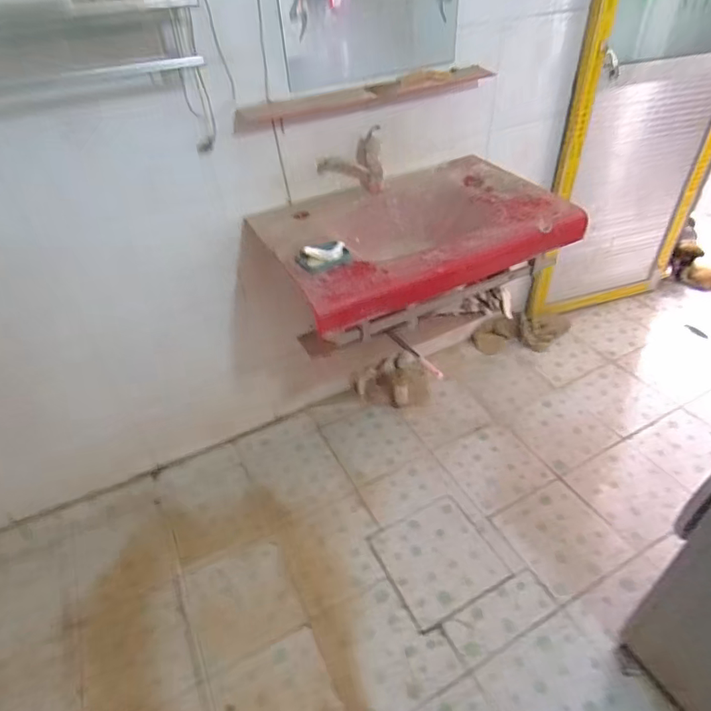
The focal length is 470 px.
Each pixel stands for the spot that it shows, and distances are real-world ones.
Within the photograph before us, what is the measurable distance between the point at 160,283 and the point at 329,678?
3.704 ft

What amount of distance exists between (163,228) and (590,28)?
1.41m

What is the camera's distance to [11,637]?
121.0 centimetres

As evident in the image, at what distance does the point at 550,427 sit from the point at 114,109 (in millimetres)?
1627

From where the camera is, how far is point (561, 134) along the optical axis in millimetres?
1665

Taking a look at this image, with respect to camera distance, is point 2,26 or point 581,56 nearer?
point 2,26

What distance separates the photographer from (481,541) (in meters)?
1.38

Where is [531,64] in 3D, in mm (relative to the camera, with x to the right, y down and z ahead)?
(587, -969, 1572)

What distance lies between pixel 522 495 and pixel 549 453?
0.651ft

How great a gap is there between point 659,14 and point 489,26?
37.39 inches

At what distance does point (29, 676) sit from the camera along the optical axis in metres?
1.16

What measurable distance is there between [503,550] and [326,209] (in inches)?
43.09

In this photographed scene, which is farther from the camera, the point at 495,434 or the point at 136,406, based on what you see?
the point at 495,434

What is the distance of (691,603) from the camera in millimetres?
970

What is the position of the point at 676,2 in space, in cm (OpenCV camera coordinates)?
(111.0, -121.7, 162.9)

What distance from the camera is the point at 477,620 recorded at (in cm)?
122.4

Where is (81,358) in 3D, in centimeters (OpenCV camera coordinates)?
(-78.8, 0.9, 135.5)

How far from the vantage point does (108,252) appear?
126.1 centimetres

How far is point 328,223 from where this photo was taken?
1292 millimetres

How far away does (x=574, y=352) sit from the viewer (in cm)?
200.5

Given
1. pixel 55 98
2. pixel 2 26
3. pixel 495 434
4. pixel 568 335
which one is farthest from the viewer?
pixel 568 335

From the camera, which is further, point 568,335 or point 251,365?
point 568,335

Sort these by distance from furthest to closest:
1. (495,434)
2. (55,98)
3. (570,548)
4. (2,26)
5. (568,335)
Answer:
1. (568,335)
2. (495,434)
3. (570,548)
4. (55,98)
5. (2,26)
